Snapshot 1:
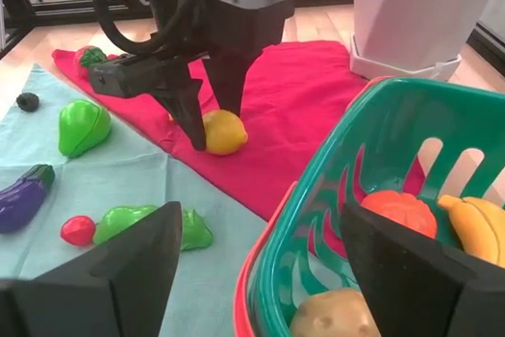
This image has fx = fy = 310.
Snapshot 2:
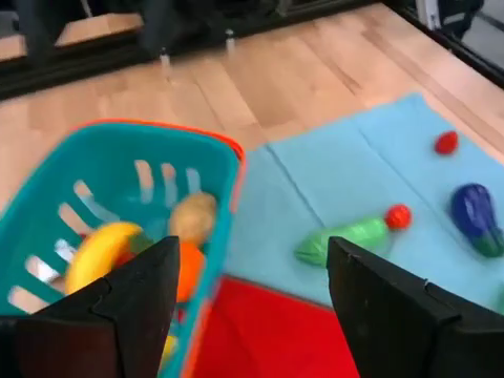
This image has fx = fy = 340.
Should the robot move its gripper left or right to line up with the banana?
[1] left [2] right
[1]
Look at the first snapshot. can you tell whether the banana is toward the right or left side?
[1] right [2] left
[1]
